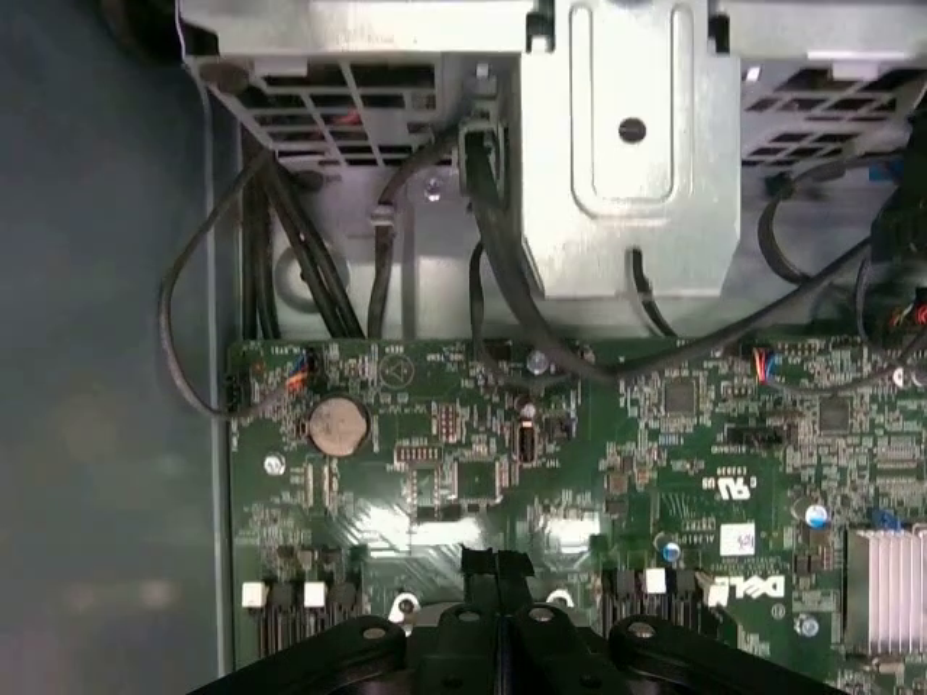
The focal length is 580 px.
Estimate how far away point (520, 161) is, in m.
0.12
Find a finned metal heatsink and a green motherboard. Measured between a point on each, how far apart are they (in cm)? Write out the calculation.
Finned metal heatsink: pixel (887, 578), depth ~ 20.4 cm
Green motherboard: pixel (710, 500), depth ~ 21.1 cm
Gap in the image plane ~ 6.7 cm
Depth gap = 21.1 - 20.4 = 0.7 cm
Straight-line distance = sqrt(gap in the image plane**2 + depth gap**2) = sqrt(6.7**2 + 0.7**2) = 6.7 cm
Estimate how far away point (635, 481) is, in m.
0.21
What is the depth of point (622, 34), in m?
0.12
